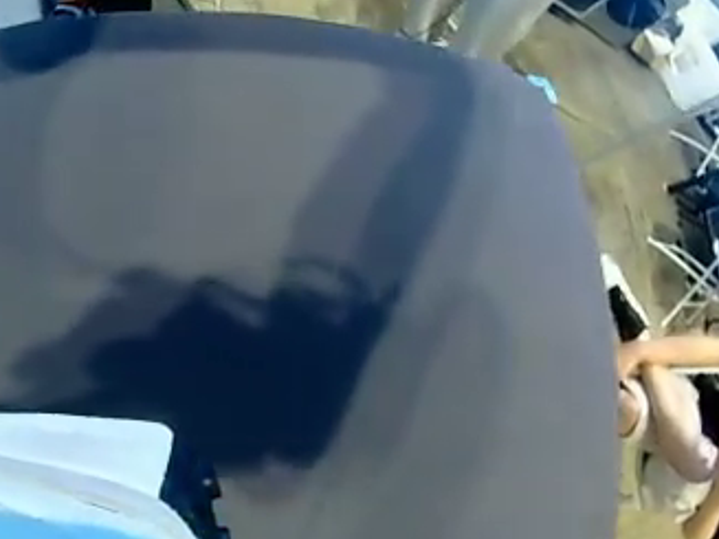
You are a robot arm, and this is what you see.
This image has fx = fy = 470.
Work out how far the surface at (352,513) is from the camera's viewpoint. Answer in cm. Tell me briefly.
Looking through the camera, the surface at (352,513) is about 31.3 centimeters away.
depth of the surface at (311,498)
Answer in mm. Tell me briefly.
Relative to the camera, the surface at (311,498) sits at a depth of 301 millimeters.
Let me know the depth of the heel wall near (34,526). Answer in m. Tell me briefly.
The heel wall near (34,526) is at a depth of 0.047 meters.
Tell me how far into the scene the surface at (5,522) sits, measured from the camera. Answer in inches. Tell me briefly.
Along the camera's viewing axis, the surface at (5,522) is 1.8 inches out.
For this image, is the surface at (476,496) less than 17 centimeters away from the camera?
no
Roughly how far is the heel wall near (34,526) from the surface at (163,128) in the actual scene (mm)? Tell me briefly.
distance from the heel wall near (34,526) to the surface at (163,128) is roughly 333 millimeters
